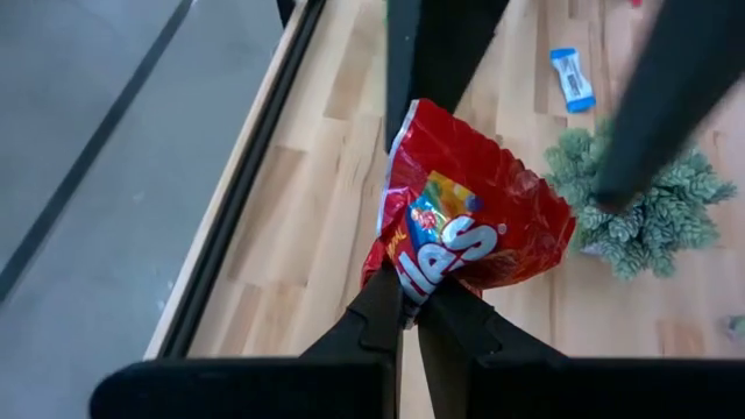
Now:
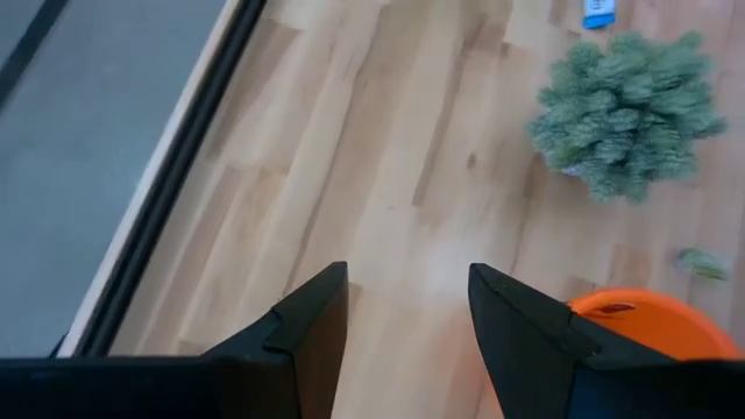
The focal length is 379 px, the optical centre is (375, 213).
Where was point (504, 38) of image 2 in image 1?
[496, 131]
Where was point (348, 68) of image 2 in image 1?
[355, 177]
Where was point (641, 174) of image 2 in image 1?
[662, 247]
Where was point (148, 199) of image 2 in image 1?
[170, 327]
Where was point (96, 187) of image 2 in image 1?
[121, 311]
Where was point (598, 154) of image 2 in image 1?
[612, 233]
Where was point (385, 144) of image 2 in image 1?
hidden
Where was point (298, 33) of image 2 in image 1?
[304, 153]
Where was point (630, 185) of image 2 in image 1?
[653, 260]
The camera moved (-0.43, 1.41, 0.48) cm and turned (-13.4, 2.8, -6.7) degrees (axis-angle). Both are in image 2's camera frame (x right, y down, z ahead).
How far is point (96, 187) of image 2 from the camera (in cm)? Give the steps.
Match in image 1: (121, 311)
Lens distortion: small
Corrected for the turn = (121, 311) rotated by (13.4, -2.8, 6.7) degrees = (95, 191)
Parallax in y = 191 − 187 = 4 px, too small to triangulate
Depth ≈ 120.0 cm
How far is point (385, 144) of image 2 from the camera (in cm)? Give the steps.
Match in image 1: hidden, so can't triangulate
Depth ≈ 40.5 cm
